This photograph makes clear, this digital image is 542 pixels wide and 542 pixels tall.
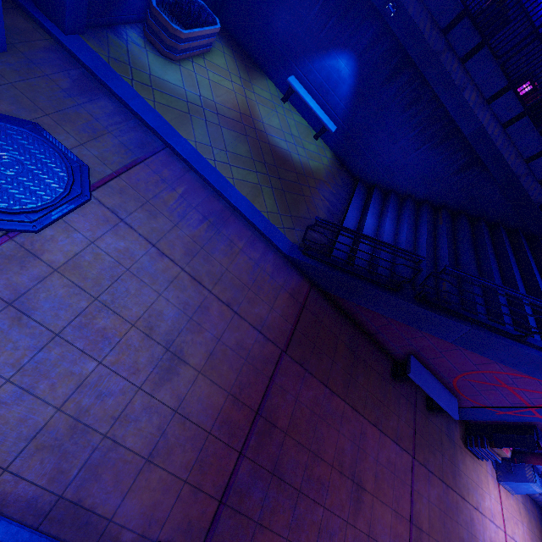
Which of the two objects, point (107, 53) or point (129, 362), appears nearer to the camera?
point (129, 362)

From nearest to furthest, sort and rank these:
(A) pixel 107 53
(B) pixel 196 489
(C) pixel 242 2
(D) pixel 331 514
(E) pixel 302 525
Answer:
(B) pixel 196 489, (E) pixel 302 525, (D) pixel 331 514, (A) pixel 107 53, (C) pixel 242 2

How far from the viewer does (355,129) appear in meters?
10.4

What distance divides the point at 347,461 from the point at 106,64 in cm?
1029

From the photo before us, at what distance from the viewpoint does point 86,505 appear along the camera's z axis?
134 inches

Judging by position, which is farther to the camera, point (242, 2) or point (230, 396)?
point (242, 2)

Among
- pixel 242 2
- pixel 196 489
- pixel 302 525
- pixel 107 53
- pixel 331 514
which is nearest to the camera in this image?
pixel 196 489

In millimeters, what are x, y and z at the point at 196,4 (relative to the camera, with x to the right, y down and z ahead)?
(-2019, -7175, 7301)

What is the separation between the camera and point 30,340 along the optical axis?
368 cm

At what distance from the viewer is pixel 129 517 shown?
3.60 metres

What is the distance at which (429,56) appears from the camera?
8266mm

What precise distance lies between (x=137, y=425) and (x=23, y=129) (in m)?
5.13

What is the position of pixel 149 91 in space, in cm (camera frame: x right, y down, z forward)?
(-291, -429, 649)

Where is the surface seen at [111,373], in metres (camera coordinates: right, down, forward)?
(-2.40, 1.54, 4.07)

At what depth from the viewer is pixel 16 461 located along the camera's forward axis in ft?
10.5

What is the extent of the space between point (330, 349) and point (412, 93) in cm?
881

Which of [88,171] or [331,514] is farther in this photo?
[331,514]

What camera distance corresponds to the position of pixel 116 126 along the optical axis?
5.71 m

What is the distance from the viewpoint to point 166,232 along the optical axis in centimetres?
548

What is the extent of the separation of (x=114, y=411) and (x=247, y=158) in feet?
22.0

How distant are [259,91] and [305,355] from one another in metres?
9.03

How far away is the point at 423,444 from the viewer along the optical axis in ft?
25.8

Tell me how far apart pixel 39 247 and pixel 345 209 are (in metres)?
8.93
